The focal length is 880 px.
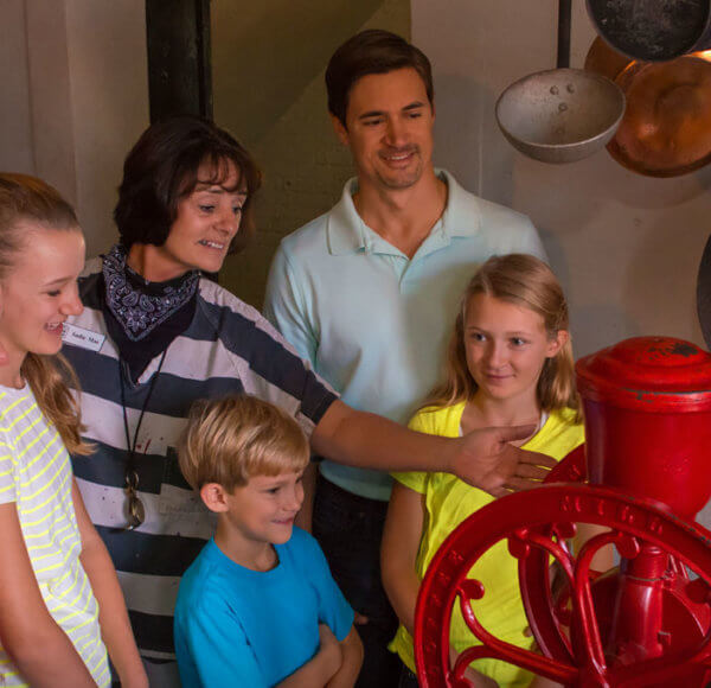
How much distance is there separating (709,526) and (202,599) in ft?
4.47

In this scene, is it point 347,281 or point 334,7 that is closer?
point 347,281

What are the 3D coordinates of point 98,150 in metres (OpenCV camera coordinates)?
(-0.89, -0.67, 3.06)

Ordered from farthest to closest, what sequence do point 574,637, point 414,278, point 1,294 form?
point 414,278 > point 1,294 > point 574,637

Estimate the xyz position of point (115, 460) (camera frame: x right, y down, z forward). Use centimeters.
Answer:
(-44, 22, 163)

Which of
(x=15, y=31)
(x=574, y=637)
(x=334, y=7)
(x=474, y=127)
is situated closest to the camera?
(x=574, y=637)

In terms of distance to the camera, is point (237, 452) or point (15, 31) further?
point (15, 31)

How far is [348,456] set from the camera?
1678mm

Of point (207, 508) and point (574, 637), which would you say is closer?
point (574, 637)

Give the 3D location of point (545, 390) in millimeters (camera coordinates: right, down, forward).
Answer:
(390, 96, 1812)

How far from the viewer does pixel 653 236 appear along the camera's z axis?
7.23 feet

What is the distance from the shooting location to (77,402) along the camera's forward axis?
1583mm

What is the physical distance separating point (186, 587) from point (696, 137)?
4.47ft

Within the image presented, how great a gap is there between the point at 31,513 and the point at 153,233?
0.57m

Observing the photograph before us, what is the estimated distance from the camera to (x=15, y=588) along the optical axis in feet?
3.73

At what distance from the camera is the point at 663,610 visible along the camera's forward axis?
914mm

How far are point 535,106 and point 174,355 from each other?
86 centimetres

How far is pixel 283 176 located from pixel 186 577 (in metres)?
3.66

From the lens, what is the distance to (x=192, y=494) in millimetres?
1654

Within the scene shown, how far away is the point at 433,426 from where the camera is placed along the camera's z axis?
1788mm

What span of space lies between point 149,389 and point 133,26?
6.26 feet

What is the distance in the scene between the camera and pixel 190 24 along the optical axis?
7.82 feet

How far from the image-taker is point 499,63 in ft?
7.70
